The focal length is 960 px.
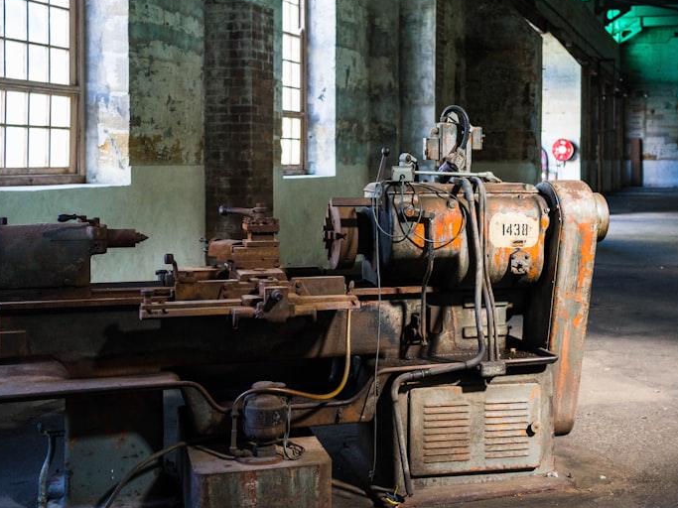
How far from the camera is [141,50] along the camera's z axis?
8816 millimetres

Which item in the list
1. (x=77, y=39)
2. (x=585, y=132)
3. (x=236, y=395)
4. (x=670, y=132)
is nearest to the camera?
(x=236, y=395)

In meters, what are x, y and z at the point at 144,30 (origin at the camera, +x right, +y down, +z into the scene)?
(-1.77, -2.04, 8.85)

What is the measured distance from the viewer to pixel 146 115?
29.4ft

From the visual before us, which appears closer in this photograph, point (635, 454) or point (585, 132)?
point (635, 454)

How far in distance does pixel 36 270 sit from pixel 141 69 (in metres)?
5.32

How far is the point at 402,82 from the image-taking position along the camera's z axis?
1461 centimetres

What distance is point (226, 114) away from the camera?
9814 mm

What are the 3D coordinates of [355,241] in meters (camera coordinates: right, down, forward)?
(0.08, -0.06, 4.42)

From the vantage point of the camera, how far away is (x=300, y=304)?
3925 millimetres

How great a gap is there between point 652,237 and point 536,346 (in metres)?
12.6

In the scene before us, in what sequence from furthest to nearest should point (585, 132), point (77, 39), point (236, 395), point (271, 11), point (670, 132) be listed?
point (670, 132) > point (585, 132) > point (271, 11) > point (77, 39) > point (236, 395)

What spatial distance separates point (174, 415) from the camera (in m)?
5.67

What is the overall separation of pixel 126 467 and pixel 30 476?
33.2 inches

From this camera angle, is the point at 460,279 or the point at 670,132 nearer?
the point at 460,279

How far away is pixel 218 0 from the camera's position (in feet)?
32.2

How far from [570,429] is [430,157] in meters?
1.52

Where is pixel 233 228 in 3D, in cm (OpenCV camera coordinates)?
(-106, -26, 971)

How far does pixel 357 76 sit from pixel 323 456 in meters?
10.5

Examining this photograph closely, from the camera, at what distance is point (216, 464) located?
148 inches

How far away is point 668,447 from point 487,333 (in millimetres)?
1407

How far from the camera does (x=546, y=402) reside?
4418 millimetres

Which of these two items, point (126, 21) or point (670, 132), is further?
point (670, 132)
